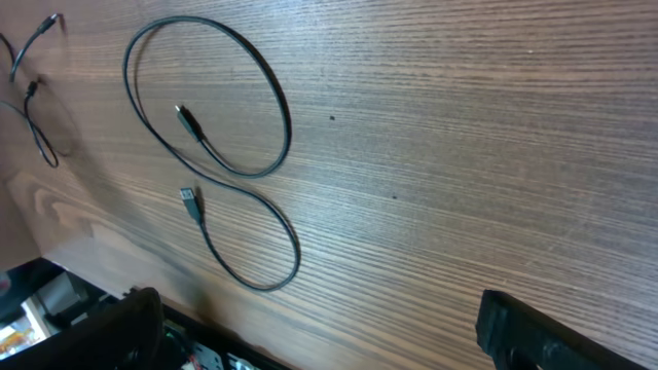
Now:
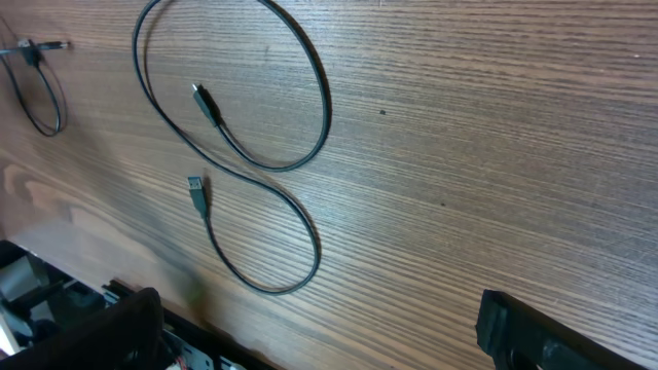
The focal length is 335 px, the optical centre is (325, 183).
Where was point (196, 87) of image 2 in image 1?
[179, 108]
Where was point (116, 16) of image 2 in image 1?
[109, 52]
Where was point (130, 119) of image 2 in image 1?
[129, 141]
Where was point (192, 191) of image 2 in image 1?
[186, 201]
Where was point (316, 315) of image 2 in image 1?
[304, 308]
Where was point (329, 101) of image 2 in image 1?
[287, 111]
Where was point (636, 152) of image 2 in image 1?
[547, 137]
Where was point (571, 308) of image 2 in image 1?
[518, 287]
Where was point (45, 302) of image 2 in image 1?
[85, 314]
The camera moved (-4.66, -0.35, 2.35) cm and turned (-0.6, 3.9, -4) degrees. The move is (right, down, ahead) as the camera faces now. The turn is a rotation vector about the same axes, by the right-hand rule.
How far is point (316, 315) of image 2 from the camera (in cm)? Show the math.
Same point in image 1: (304, 308)
Lens distortion: small
Without the rotation = (304, 308) rotated by (0.6, -3.9, 4) degrees = (273, 302)
Disparity in x = 273 - 316 = -43 px
Pixels from centre = 273 - 325 = -52 px
Depth = (focal length * move right - pixels from centre * move ahead) / disparity = (335 * (-4.66) - (-52) * 2.35) / (-43) = (-1561.1 - (-122.2)) / (-43) = -1438.9 / (-43) = 33.5 cm
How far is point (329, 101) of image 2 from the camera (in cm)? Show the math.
Same point in image 1: (287, 111)
Lens distortion: small
Without the rotation = (287, 111) rotated by (0.6, -3.9, 4) degrees = (269, 103)
Disparity in x = 269 - 329 = -60 px
Pixels from centre = 269 - 325 = -56 px
Depth = (focal length * move right - pixels from centre * move ahead) / disparity = (335 * (-4.66) - (-56) * 2.35) / (-60) = (-1561.1 - (-131.6)) / (-60) = -1429.5 / (-60) = 23.8 cm
